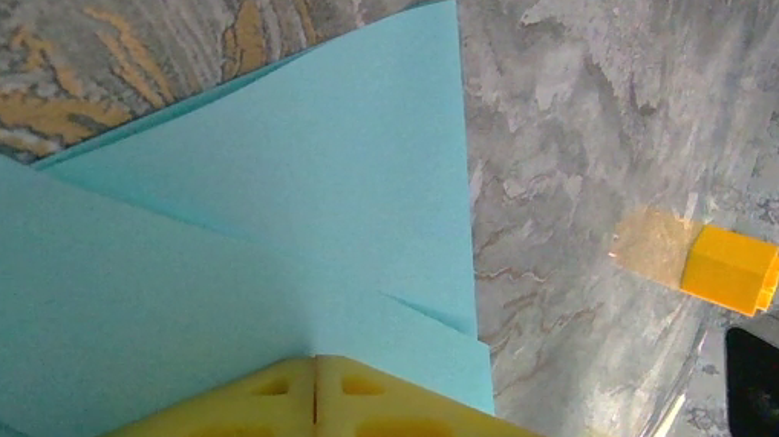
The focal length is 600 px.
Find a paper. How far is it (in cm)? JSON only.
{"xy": [69, 312], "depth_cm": 6.1}
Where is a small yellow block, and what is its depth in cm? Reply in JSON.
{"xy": [732, 271], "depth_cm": 34.1}
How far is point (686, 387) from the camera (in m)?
0.61
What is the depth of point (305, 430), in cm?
6.8
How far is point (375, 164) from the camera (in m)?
0.09
